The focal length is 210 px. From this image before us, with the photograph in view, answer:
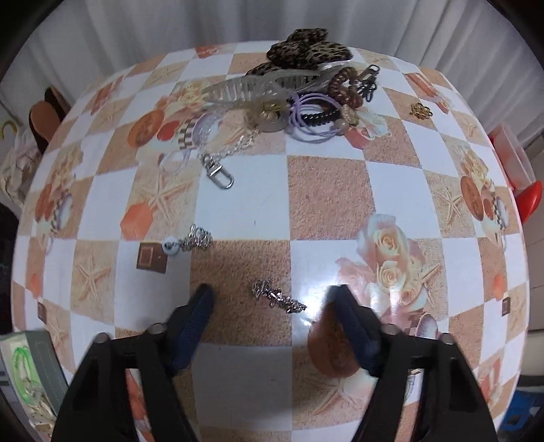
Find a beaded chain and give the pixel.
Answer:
[193, 241]

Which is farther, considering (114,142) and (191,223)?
(114,142)

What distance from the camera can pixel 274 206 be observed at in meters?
0.138

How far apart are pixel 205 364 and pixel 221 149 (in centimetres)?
15.3

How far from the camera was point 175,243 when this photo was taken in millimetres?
127

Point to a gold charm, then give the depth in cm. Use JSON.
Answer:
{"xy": [421, 110], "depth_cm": 18.0}

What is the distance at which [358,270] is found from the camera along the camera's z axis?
0.412ft

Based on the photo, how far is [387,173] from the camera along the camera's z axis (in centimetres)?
14.8

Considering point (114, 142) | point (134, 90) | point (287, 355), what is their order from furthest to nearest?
point (134, 90), point (114, 142), point (287, 355)

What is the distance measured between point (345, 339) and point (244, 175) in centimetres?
12.9

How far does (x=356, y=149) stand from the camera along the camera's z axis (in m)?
0.154

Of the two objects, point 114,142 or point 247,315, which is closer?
point 247,315

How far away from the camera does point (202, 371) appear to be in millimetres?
105

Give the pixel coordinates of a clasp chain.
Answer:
[221,170]

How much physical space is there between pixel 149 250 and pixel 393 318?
0.173m

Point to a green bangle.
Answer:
[20,357]

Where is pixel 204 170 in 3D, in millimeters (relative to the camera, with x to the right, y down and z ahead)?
(-52, -46, 145)

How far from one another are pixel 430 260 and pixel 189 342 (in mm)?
166

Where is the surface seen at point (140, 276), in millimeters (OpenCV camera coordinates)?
(-92, 30, 121)

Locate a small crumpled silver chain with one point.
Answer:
(277, 295)

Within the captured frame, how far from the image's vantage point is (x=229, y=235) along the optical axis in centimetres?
13.1

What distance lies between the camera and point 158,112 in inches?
6.64
